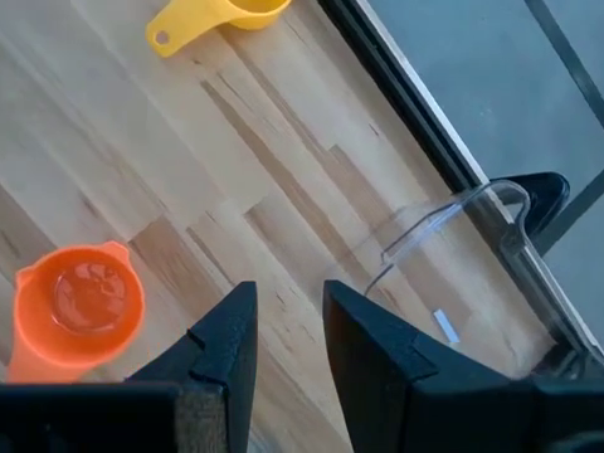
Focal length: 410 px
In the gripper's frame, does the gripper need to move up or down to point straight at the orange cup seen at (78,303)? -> In the gripper's own frame, the vertical direction toward the orange cup seen at (78,303) is down.
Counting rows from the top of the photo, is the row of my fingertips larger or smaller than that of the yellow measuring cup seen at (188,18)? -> The row number is larger for the fingertips.
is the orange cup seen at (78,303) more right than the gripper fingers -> no
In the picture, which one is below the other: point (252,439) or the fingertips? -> Point (252,439) appears below the fingertips in the picture.
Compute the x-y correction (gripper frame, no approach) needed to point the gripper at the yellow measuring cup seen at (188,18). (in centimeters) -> The gripper should go 6.4 centimeters left and 9.8 centimeters up.
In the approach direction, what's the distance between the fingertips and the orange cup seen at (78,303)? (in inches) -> I'd say 7.5 inches.
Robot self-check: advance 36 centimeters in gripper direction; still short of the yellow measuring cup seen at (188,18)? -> no
